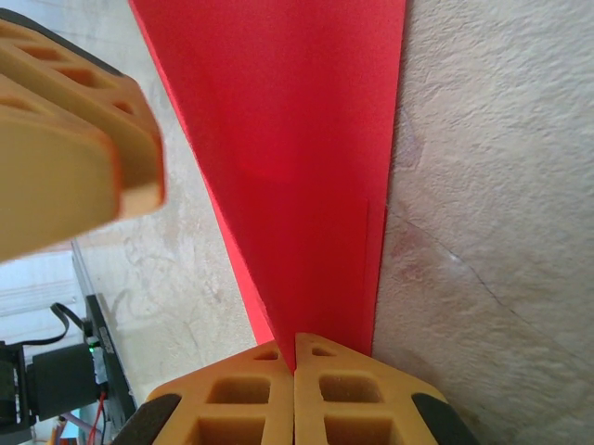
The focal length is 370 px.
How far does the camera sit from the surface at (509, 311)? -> 5.8 centimeters, roughly.
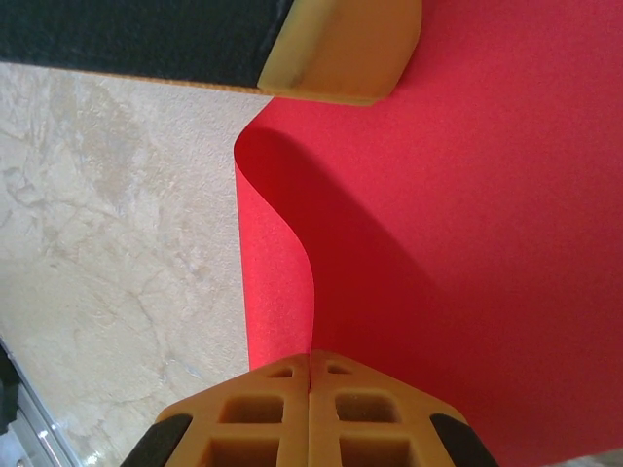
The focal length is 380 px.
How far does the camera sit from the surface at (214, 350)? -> 13.4 centimeters, roughly.
